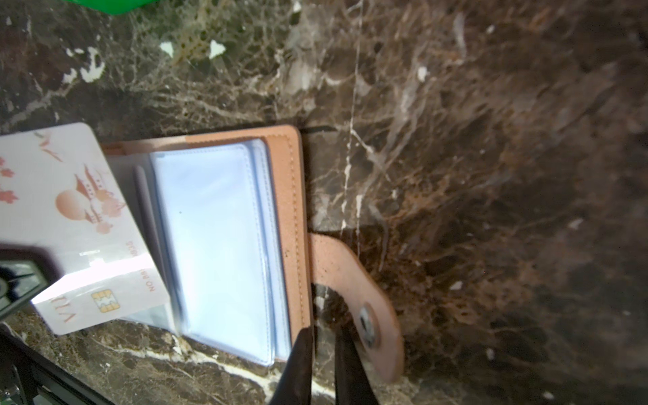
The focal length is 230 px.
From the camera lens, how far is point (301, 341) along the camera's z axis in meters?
0.081

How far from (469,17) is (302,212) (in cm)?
7.8

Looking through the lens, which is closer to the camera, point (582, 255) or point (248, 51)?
point (582, 255)

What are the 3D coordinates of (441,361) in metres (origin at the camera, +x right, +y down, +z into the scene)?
(0.048, 0.056, 0.090)

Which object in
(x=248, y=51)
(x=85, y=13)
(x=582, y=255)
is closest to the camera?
(x=582, y=255)

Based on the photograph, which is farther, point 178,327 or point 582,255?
point 178,327

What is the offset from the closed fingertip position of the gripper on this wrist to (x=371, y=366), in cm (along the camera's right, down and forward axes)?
(2.3, 1.5, 0.7)

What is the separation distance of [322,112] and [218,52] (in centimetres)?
5.2

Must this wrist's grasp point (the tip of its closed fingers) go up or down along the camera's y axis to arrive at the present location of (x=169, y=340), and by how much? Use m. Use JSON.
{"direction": "down", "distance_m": 0.030}

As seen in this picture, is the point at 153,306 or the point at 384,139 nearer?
the point at 384,139

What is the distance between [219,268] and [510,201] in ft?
0.390

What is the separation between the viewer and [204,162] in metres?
0.099

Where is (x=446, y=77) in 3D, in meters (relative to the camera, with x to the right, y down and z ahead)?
(0.039, -0.039, 0.070)

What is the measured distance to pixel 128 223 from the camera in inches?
4.15

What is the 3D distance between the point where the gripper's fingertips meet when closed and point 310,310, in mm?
12

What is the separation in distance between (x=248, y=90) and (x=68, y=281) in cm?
11.8

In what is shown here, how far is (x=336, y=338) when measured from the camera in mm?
83

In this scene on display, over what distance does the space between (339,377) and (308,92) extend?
92mm

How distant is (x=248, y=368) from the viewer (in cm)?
13.0

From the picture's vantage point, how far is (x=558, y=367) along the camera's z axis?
0.250 feet

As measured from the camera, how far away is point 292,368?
0.069m

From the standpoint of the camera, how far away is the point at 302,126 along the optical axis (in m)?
0.089

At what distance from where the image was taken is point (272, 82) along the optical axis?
0.294 ft

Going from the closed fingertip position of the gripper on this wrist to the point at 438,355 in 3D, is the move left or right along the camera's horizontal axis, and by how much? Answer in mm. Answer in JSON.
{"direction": "right", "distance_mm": 47}

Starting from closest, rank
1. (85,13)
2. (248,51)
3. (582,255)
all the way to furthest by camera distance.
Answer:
(582,255), (248,51), (85,13)

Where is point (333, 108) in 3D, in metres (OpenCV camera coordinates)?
(0.004, -0.035, 0.084)

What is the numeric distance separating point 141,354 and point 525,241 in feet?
0.780
